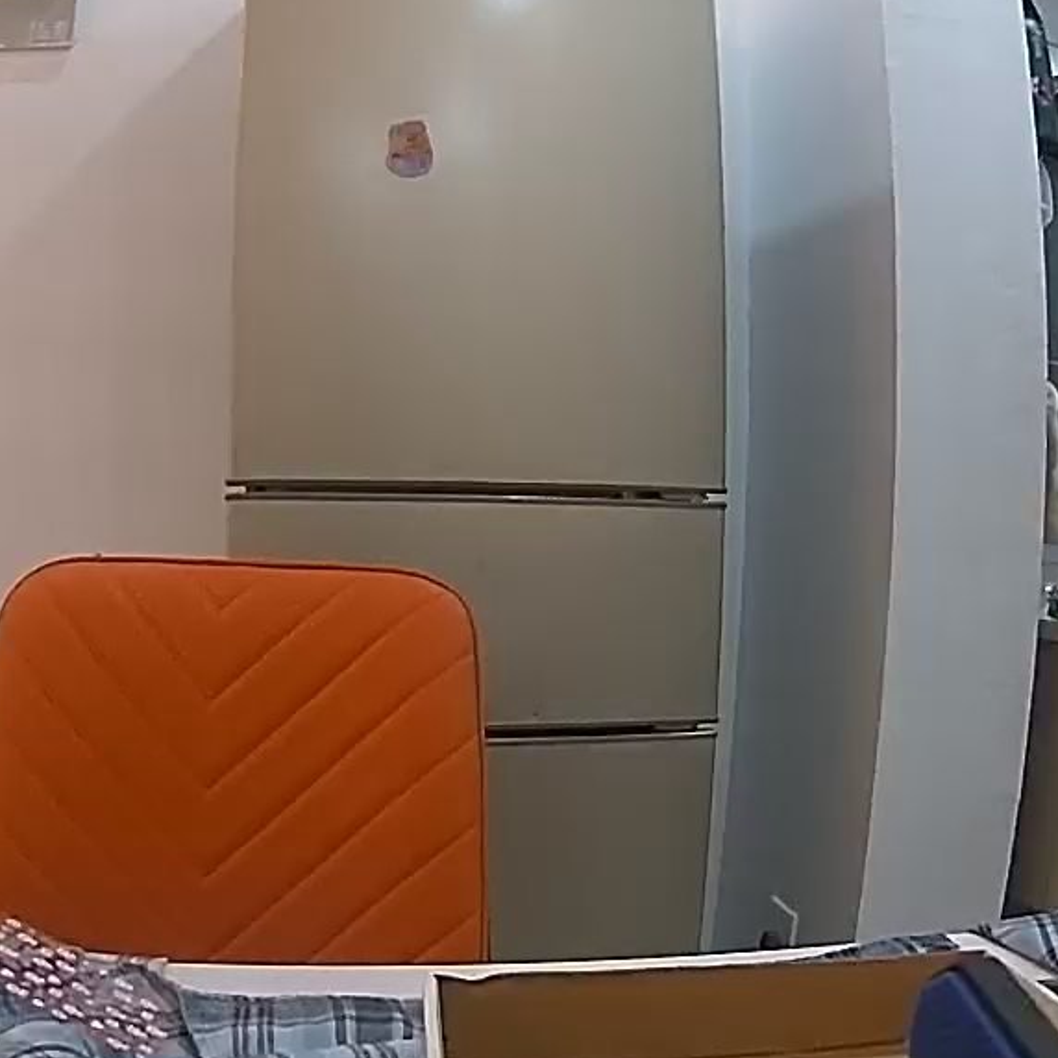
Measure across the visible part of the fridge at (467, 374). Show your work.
True span: about 50.4 cm
Edge pixels: (233, 368), (723, 381)
Apparent span = sqrt((723 - 233)^2 + (381 - 368)^2) = 490 px
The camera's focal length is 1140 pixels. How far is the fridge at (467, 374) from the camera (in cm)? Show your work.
Depth = focal length * true span / apparent span = 1140 * 50.4 / 490 = 117.3 cm
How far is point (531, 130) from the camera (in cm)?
109.1
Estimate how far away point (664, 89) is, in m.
1.105
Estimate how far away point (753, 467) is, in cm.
166.6
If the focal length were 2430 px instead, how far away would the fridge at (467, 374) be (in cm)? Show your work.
Depth = focal length * true span / apparent span = 2430 * 50.4 / 490 = 249.9 cm
